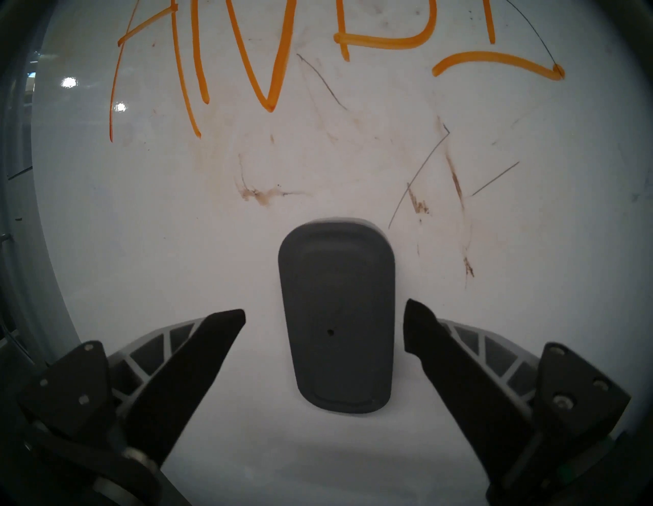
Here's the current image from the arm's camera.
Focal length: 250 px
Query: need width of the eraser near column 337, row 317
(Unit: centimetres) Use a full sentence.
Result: The eraser near column 337, row 317 measures 5.9 cm across.
